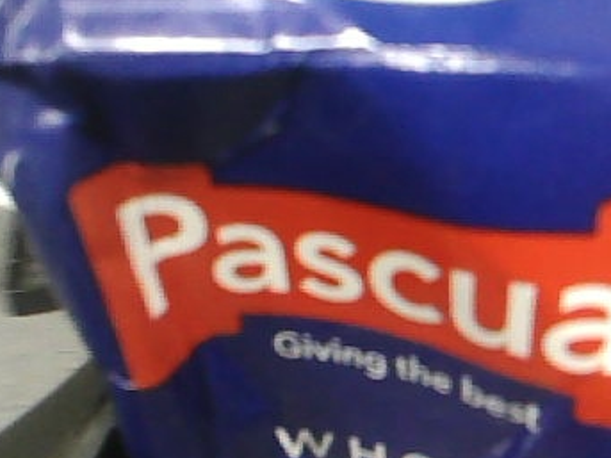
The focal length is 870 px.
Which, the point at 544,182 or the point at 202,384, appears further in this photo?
the point at 202,384

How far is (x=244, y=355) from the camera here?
74 mm

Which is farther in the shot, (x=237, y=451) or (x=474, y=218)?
(x=237, y=451)

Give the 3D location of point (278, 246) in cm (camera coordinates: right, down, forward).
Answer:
(-0.2, 0.1, 6.5)

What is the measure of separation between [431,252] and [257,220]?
0.013m

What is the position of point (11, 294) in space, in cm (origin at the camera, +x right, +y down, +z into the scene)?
(-12.6, 2.8, 39.6)

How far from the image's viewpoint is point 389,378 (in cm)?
7.3

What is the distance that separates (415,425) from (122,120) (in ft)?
0.120

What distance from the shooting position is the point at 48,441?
0.279 ft

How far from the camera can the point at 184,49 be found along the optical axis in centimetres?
5.5

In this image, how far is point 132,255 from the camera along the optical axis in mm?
67

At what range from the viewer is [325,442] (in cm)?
8.0

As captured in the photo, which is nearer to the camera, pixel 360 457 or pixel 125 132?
pixel 125 132

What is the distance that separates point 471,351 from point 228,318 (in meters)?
0.019

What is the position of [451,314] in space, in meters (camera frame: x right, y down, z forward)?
(0.011, 0.006, 0.066)

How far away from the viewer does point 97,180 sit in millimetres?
62

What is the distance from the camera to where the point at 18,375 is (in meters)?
0.370

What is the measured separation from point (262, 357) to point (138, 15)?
31 mm

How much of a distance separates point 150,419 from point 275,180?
0.030 meters

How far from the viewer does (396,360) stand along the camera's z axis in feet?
0.233

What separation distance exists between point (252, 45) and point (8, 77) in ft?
0.052
